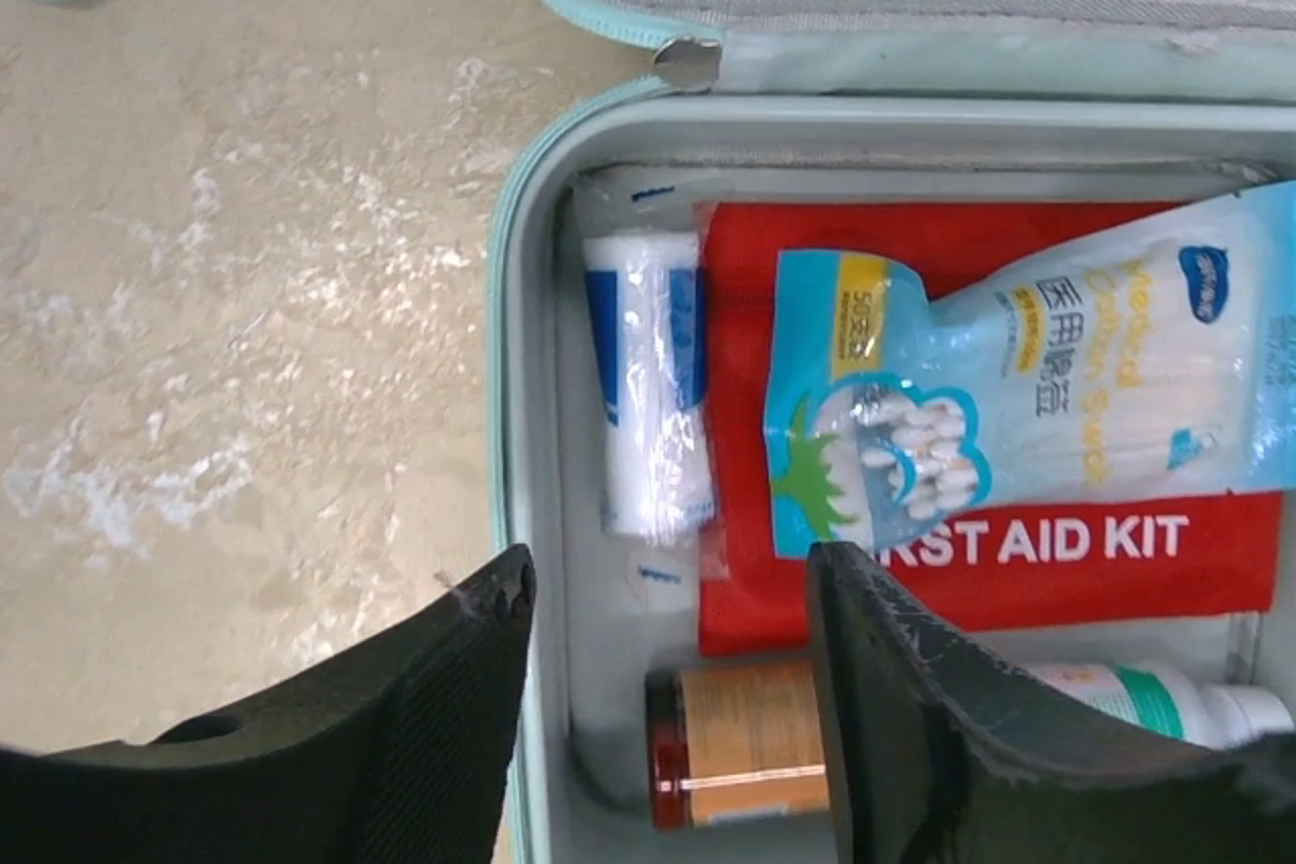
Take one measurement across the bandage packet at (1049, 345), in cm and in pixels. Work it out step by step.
Physical span ≈ 7.5 cm
Opposite edges: (1037, 254), (1072, 501)
Span in the image = √((1072 - 1037)² + (501 - 254)²) = 249 px
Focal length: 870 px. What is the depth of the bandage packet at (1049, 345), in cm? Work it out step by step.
Depth = focal length × physical span / span in the image = 870 × 7.5 / 249 = 26.2 cm
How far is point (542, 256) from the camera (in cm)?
22.0
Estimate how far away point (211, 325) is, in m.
0.249
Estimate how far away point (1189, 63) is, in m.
0.186
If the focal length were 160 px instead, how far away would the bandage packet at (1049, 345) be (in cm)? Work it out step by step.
Depth = focal length × physical span / span in the image = 160 × 7.5 / 249 = 4.8 cm
